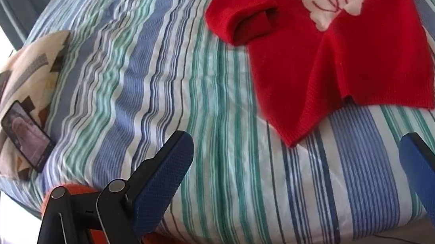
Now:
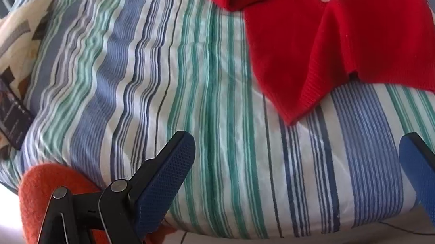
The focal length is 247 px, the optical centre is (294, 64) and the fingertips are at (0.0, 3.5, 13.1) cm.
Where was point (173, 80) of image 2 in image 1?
[185, 111]
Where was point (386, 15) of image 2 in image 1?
[380, 39]
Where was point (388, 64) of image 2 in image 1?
[382, 86]
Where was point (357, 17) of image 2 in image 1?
[351, 44]
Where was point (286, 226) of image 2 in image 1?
[290, 238]
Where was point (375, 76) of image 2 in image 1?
[370, 98]
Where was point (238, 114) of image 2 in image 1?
[244, 140]
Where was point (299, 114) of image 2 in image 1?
[299, 137]
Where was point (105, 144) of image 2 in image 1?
[125, 168]
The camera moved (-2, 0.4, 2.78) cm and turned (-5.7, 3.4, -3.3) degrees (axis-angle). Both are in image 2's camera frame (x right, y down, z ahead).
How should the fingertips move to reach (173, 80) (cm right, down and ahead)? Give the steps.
Same point in image 1: (185, 111)
Lens distortion: too large to triangulate
Depth by eye ≈ 27.3 cm
Right of the camera ≈ -14.8 cm
Down from the camera ≈ 2.0 cm
From the fingertips = (right, down, depth) - fingertips = (-14.8, 2.0, 27.3) - (0.0, 3.5, 13.1) = (-14.8, -1.5, 14.2) cm
If I closed now, would that point be between the fingertips? no
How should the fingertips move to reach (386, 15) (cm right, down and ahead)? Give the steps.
Same point in image 1: (380, 39)
Lens distortion: too large to triangulate
Depth by eye ≈ 33.8 cm
Right of the camera ≈ 13.3 cm
Down from the camera ≈ -7.1 cm
From the fingertips = (right, down, depth) - fingertips = (13.3, -7.1, 33.8) - (0.0, 3.5, 13.1) = (13.3, -10.6, 20.7) cm
If I closed now, would that point be between the fingertips? no
